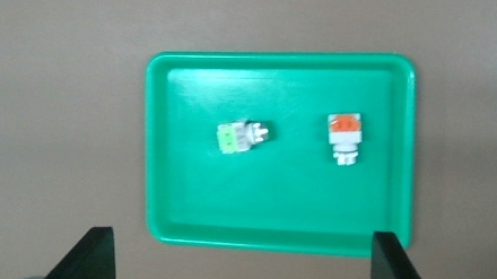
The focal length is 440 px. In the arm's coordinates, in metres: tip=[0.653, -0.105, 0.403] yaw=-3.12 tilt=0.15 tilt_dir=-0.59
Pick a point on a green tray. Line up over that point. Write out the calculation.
Green tray: at (281, 194)
Spot straight below the gripper: (302, 138)
Error right in the image ≈ -0.029 m
Error up in the image ≈ -0.074 m
Image right, in the arm's axes = (cos(yaw), sin(yaw)) = (cos(-3.12), sin(-3.12)) = (-1.000, -0.022)
Image up, in the arm's axes = (-sin(yaw), cos(yaw)) = (0.022, -1.000)
Move = error right · image right + error up · image up = -0.029 · (-1.000, -0.022) + (-0.074) · (0.022, -1.000) = (0.027, 0.075) m
New position = tip + move = (0.653, -0.105) + (0.027, 0.075) = (0.680, -0.030) m
Distance to move = √(0.027² + 0.075²) = 0.080 m
Lined up to begin with (within 0.02 m)? 0.080 ≥ 0.02, so no
